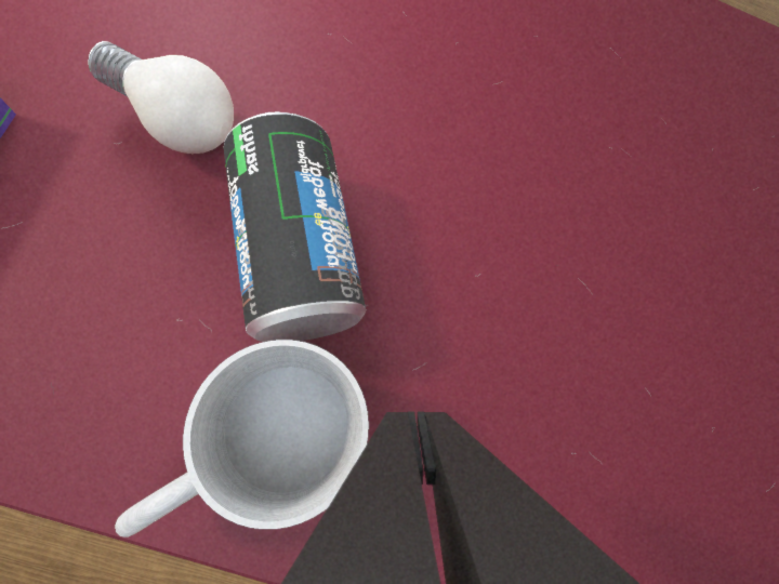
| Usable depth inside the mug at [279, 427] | 65 millimeters |
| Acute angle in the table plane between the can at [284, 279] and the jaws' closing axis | 77° |
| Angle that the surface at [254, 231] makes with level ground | 38° |
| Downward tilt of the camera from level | 69° |
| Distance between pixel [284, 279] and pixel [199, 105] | 128 millimeters |
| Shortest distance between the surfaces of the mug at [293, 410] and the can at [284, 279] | 11 millimeters |
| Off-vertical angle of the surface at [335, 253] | 54° |
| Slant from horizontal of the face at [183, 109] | 46° |
